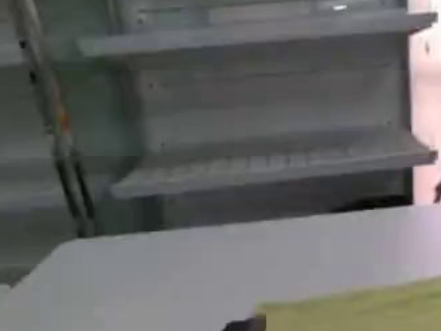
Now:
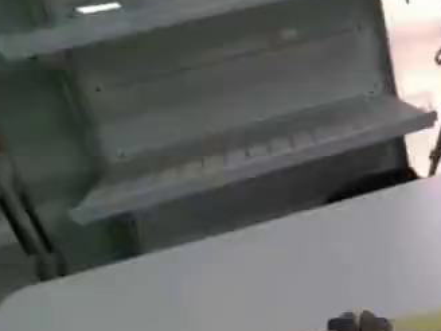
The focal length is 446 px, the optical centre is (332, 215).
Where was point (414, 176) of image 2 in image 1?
[416, 202]
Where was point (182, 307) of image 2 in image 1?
[186, 269]
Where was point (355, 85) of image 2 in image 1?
[376, 115]
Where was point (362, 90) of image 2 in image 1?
[380, 121]
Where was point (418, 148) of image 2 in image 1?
[425, 180]
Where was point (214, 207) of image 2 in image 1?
[233, 203]
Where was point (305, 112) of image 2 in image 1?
[327, 132]
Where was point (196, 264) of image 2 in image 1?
[203, 242]
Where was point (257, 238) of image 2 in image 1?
[252, 230]
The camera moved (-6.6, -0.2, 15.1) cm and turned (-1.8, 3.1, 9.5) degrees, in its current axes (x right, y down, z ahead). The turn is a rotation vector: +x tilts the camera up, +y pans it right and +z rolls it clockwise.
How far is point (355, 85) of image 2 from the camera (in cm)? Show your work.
In image 1: (376, 115)
Lens distortion: small
Without the rotation = (376, 115) rotated by (1.8, -3.1, -9.5) degrees = (334, 97)
Shift in x = 334 - 355 = -21 px
Pixels from centre = 334 - 332 = 2 px
Depth = (focal length * move right - pixels from centre * move ahead) / shift = (446 * (-6.6) - 2 * 15.1) / (-21) = (-2943.6 - 30.2) / (-21) = -2973.8 / (-21) = 141.6 cm
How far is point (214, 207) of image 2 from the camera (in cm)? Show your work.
In image 1: (233, 203)
Lens distortion: small
Without the rotation = (233, 203) rotated by (1.8, -3.1, -9.5) degrees = (206, 208)
Shift in x = 206 - 214 = -8 px, too small to triangulate
Estimated depth: about 138.9 cm
